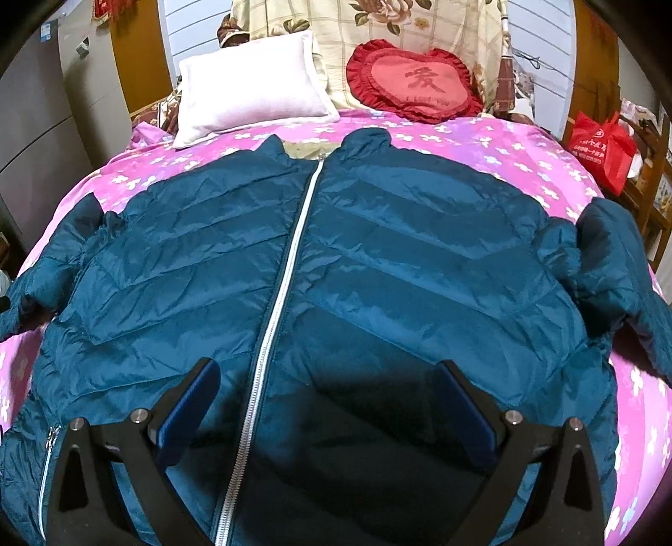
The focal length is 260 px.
> Give the depth of the pale pink pillow at [252, 84] relative to the camera. (Unit: centimeters) Digits only.
47.6
> Let me know the depth of the collar at [365, 140]. (Unit: centimeters) Digits only.
28.1
> What's the distance to the spot at [456, 182] from the camera position (centimeters)? Digits only.
23.6
> Range to the red heart-shaped cushion at [416, 80] (centimeters)? Digits only.
55.9
> How far is the spot at [346, 116] from where the picture was taken (centimeters)? Digits only.
60.3
> Which sits closer to the camera, the spot at [408, 76] or the white zipper at [290, 269], in this frame?
white zipper at [290, 269]
> Find the distance between the pale pink pillow at [252, 84] and the spot at [408, 76]. (Unit: centimeters) Digits only.
47.0
> Guess how far the spot at [327, 164] is from the lens. (Unit: centimeters) Digits only.
28.1
